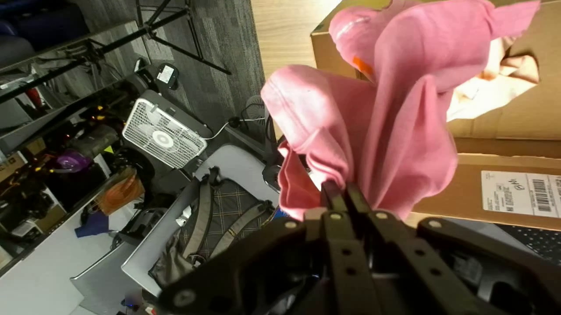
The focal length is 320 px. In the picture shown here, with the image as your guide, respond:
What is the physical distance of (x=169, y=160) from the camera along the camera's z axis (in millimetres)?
2465

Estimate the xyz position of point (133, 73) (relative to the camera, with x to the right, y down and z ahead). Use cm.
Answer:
(-95.1, -54.9, 205.4)

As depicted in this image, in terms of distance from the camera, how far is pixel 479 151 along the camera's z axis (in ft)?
2.28

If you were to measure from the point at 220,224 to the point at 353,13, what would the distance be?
1.45m

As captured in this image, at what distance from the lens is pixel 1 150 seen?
5.178 ft

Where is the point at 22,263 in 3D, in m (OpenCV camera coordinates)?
(-2.239, 0.903, 2.777)

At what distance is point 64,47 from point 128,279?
157.0 cm

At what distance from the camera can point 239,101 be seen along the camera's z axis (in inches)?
77.05

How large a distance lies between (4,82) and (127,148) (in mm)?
1070

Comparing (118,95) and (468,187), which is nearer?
(468,187)

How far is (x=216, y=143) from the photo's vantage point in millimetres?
2250

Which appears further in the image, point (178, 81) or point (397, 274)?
point (178, 81)

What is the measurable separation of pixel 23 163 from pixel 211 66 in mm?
1474

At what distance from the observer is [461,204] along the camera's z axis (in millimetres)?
604

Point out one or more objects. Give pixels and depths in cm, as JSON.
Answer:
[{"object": "floor", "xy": [228, 40], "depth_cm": 171.9}]

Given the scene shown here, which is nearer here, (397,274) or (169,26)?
(397,274)

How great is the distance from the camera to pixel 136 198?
2.95 meters

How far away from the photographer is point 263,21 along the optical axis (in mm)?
779
